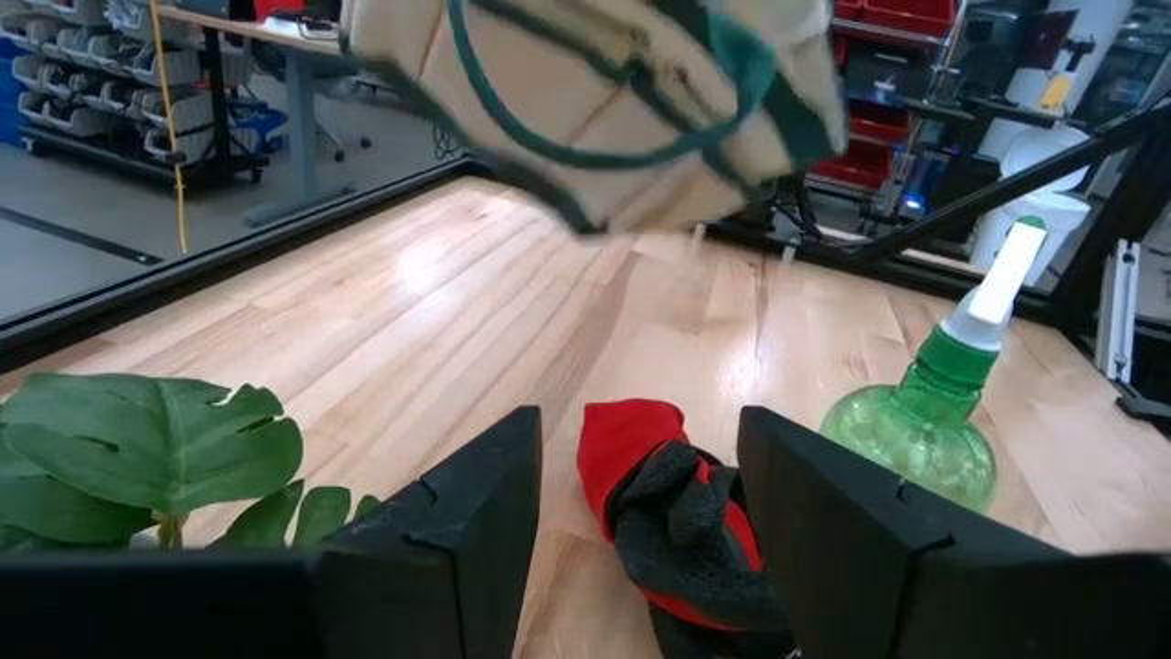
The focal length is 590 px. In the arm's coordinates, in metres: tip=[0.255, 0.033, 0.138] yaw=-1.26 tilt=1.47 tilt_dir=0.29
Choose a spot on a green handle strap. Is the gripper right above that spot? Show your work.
Green handle strap: pixel (745, 57)
Spot straight below the gripper: below the image
Error right in the image: about 0.031 m
Error up in the image: about 0.142 m
Image right, in the arm's axes = (cos(yaw), sin(yaw)) = (cos(-1.26), sin(-1.26)) = (0.306, -0.952)
Image up, in the arm's axes = (-sin(yaw), cos(yaw)) = (0.952, 0.306)
Move = error right * image right + error up * image up = 0.031 * (0.306, -0.952) + 0.142 * (0.952, 0.306) = (0.145, 0.014) m
Target = tip + move = (0.255, 0.033) + (0.145, 0.014) = (0.400, 0.047) m
Length of the move = sqrt(0.145^2 + 0.014^2) = 0.146 m
Lined up (within 0.02 m)? 0.146 >= 0.02, so no
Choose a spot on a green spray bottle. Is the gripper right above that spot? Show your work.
Green spray bottle: pixel (901, 423)
Spot straight below the gripper: below the image
Error right in the image: about 0.161 m
Error up in the image: about 0.152 m
Image right, in the arm's axes = (cos(yaw), sin(yaw)) = (cos(-1.26), sin(-1.26)) = (0.306, -0.952)
Image up, in the arm's axes = (-sin(yaw), cos(yaw)) = (0.952, 0.306)
Move = error right * image right + error up * image up = 0.161 * (0.306, -0.952) + 0.152 * (0.952, 0.306) = (0.194, -0.107) m
Target = tip + move = (0.255, 0.033) + (0.194, -0.107) = (0.449, -0.074) m
Length of the move = sqrt(0.194^2 + (-0.107)^2) = 0.222 m
Lined up (within 0.02 m)? 0.222 >= 0.02, so no
